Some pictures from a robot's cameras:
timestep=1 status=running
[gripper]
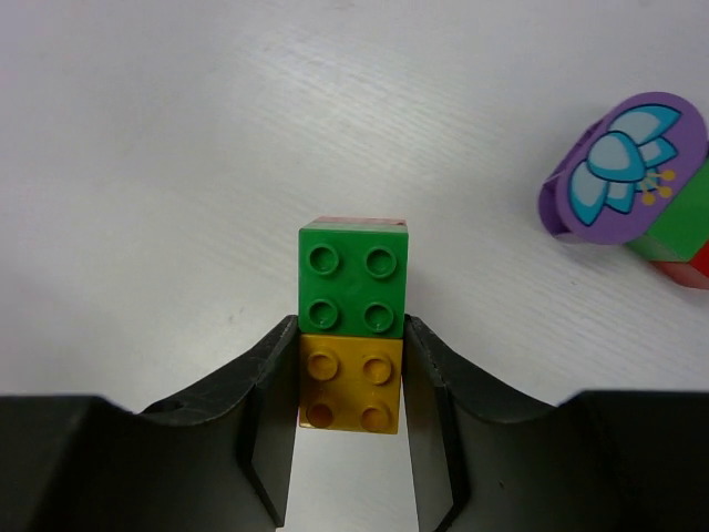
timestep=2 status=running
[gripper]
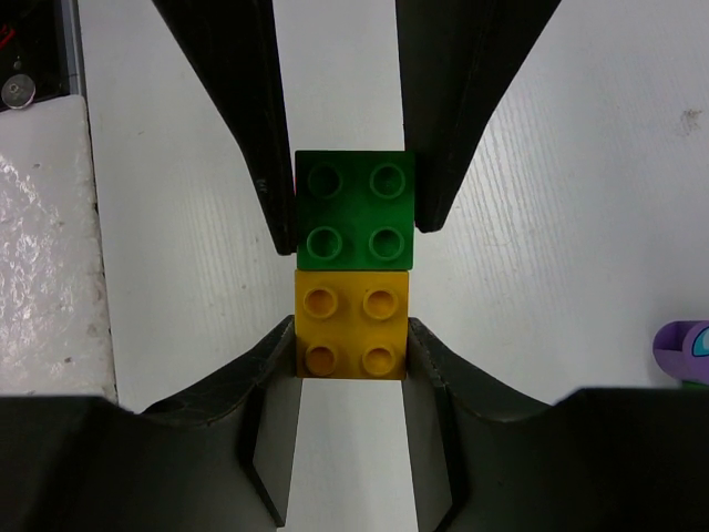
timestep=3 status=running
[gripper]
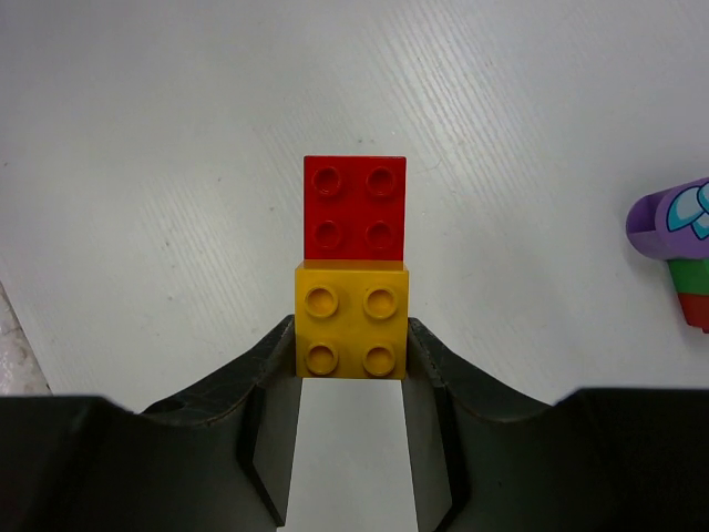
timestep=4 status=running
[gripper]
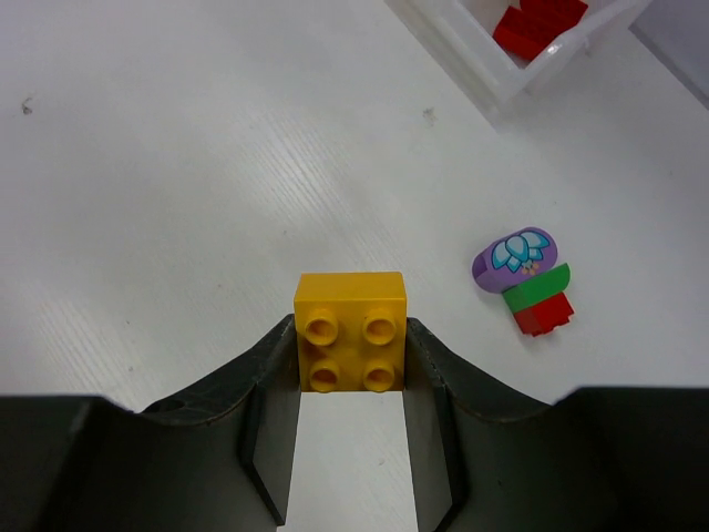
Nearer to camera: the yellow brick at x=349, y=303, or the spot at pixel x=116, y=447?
the spot at pixel x=116, y=447
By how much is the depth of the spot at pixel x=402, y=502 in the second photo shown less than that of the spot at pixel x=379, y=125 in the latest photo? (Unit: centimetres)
11.6 centimetres
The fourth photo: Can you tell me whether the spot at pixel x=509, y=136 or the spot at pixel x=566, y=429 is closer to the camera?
the spot at pixel x=566, y=429
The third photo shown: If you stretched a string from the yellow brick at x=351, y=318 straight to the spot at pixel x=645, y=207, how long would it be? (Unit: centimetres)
~20.7 centimetres
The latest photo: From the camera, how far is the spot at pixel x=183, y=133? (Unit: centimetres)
~37.9 centimetres
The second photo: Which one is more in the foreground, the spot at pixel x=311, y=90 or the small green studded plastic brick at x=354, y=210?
the small green studded plastic brick at x=354, y=210
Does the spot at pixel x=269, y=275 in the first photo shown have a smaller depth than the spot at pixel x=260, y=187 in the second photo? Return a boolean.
false
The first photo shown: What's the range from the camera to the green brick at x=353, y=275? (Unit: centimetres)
~12.7 centimetres
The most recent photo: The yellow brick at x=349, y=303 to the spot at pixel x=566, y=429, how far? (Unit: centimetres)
~8.2 centimetres
